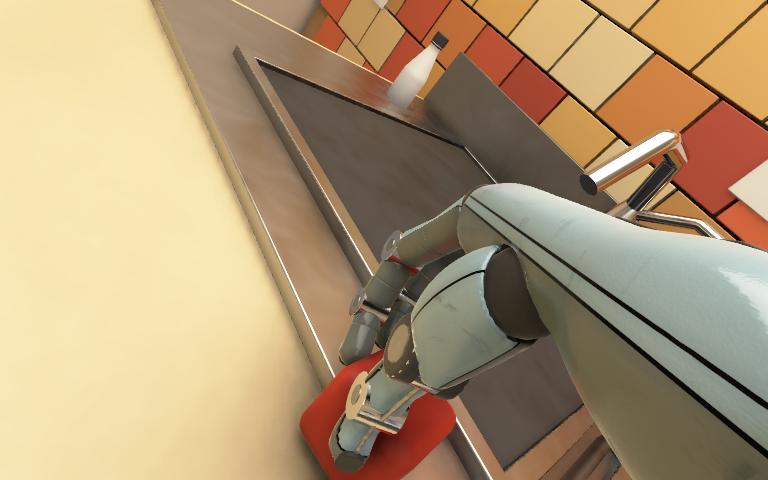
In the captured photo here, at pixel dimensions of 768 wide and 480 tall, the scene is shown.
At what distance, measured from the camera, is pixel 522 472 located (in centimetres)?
24.4

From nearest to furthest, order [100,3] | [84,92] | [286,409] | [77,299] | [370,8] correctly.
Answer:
1. [77,299]
2. [286,409]
3. [84,92]
4. [100,3]
5. [370,8]

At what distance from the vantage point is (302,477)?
0.617 feet

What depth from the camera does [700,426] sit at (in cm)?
5.1

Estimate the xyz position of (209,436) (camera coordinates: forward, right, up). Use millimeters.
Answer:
(176, -74, -83)

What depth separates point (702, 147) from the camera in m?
0.649

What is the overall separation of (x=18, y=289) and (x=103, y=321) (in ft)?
0.108

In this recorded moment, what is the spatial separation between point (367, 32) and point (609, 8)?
62.6cm

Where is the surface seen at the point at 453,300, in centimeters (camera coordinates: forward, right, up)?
(11.2, 1.9, -1.6)

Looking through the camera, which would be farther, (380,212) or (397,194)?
(397,194)

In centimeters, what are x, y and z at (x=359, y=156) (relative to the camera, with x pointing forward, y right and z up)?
(43.8, -2.6, 8.8)

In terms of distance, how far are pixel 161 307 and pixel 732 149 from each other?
77.9 centimetres

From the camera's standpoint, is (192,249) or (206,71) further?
(206,71)

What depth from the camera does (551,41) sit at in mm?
813

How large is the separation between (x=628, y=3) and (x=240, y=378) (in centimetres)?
86.9

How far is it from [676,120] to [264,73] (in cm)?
64.4

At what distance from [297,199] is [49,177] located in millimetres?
149

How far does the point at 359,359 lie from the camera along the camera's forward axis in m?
0.194

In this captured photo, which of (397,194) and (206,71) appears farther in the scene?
(397,194)

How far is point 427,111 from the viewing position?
825 millimetres

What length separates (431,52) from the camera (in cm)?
67.7

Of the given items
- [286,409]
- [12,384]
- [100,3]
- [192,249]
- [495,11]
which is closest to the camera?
[12,384]

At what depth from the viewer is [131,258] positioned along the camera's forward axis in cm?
21.1
